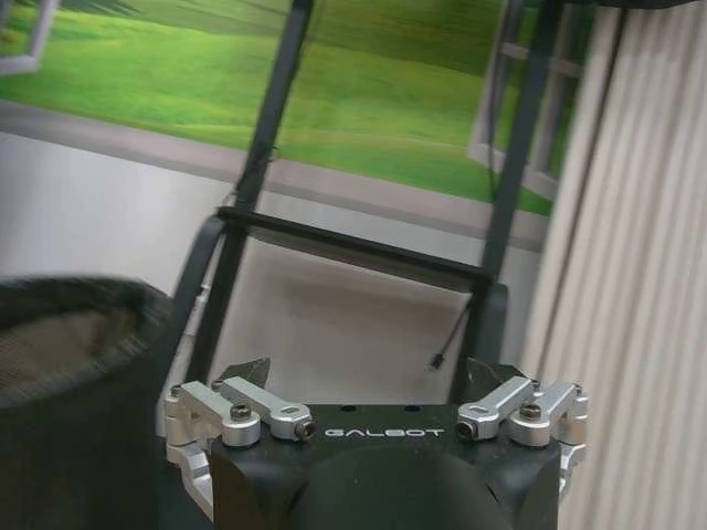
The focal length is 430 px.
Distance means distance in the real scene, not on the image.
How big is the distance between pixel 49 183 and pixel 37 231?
0.417 ft

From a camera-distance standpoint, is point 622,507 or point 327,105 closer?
point 622,507

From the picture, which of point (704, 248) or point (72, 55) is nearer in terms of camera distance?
point (704, 248)

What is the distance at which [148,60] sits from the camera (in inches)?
43.41

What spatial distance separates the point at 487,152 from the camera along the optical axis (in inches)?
38.17

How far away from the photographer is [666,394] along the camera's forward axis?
29.04 inches

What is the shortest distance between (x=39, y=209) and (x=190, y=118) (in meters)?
0.47

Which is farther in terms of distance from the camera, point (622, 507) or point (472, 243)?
point (472, 243)

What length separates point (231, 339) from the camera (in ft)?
3.30

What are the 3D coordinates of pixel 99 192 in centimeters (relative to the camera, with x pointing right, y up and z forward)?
(-63.1, 19.4, 108.7)

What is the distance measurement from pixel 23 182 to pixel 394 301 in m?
1.01

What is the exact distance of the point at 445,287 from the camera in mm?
895

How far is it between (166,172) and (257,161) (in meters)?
0.32

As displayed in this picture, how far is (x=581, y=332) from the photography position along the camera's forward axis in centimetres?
76.9

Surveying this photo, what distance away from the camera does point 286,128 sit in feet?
3.40

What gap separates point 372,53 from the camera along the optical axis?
3.366 feet

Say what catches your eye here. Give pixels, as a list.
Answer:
- trash bin (66, 377)

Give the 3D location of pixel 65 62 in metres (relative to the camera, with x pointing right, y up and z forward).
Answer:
(-0.751, 0.550, 1.133)
